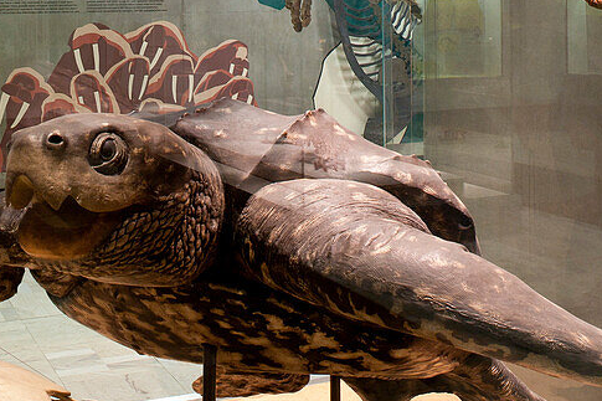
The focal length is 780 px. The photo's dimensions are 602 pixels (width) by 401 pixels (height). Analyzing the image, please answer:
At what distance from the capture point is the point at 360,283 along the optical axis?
1.04 meters

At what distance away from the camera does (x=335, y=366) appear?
141cm

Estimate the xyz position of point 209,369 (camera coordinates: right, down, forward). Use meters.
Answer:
(-0.17, 0.31, 1.43)

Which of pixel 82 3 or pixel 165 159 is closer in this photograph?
pixel 165 159

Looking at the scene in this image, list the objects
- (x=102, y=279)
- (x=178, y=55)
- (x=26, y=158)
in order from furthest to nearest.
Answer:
(x=178, y=55) → (x=102, y=279) → (x=26, y=158)

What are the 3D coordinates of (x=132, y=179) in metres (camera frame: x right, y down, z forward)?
(-0.24, -0.03, 1.10)

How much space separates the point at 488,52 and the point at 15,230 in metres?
1.08

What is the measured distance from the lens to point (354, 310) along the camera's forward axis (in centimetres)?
109

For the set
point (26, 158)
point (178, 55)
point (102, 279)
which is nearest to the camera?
point (26, 158)

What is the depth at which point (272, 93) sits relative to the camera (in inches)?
59.4

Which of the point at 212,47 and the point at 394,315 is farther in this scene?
the point at 212,47

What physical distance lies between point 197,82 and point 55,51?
27 cm

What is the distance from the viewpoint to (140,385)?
2.36 m

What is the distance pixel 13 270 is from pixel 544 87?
45.0 inches

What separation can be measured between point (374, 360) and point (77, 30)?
790 mm

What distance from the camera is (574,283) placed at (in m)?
1.80

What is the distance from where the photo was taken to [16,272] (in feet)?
5.03

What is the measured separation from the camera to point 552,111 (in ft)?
5.67

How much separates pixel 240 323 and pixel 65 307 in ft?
1.35

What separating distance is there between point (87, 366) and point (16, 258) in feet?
2.84

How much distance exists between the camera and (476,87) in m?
1.82

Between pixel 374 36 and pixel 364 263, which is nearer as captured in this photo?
pixel 364 263

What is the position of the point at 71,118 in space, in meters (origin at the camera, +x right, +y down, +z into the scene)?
(-0.32, -0.12, 1.09)
